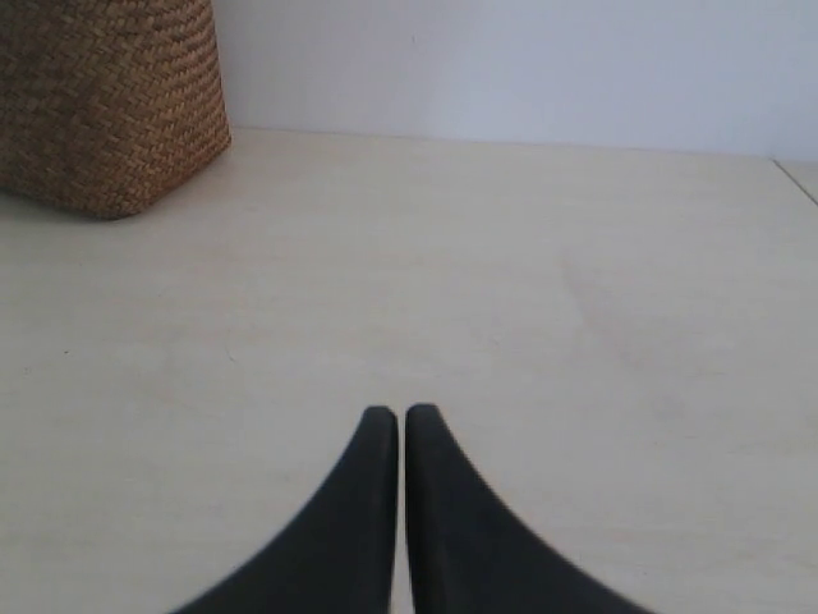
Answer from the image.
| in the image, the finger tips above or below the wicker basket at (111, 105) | Below. |
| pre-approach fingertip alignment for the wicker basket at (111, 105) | Left 8 inches, up 1 inch. |
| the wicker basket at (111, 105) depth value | 18 inches. |
